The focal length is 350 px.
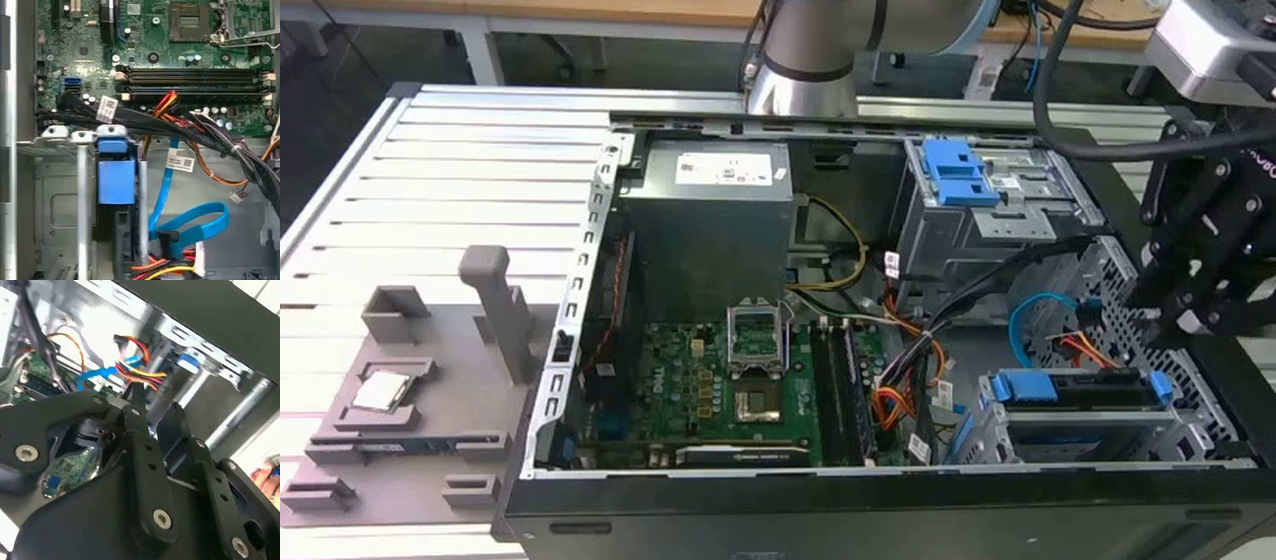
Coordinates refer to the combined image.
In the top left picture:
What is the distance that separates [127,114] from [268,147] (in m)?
0.167

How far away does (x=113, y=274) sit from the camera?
20.8cm

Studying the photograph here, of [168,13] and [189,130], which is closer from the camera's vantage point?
[189,130]

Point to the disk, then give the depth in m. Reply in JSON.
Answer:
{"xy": [116, 181], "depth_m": 0.207}

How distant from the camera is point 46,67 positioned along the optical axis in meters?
0.344

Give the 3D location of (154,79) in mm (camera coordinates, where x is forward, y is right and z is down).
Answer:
(352, 15, -60)

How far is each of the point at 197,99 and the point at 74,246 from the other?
0.194 meters

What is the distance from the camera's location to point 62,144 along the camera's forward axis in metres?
0.231

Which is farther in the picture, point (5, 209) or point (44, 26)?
point (44, 26)

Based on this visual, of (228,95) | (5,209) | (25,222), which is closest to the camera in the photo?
(5,209)

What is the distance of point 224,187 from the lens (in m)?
0.369

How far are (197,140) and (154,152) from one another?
7.7 centimetres

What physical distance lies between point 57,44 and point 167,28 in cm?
11.4

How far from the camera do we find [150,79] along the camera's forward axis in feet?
1.153

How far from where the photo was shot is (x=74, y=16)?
35.5cm

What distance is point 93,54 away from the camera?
357 mm

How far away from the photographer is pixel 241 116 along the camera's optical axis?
36.3cm

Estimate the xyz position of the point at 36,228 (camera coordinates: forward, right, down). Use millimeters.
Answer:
(347, -108, 92)
